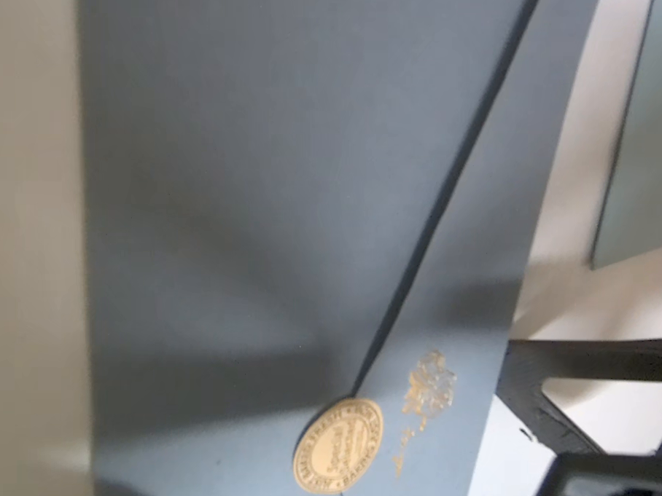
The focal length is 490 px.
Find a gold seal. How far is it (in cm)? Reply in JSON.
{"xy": [340, 445], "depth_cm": 12.1}
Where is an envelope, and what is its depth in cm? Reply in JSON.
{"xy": [335, 5], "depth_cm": 7.8}
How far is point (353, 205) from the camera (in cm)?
9.5
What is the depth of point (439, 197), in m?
0.106
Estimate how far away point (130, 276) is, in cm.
7.8
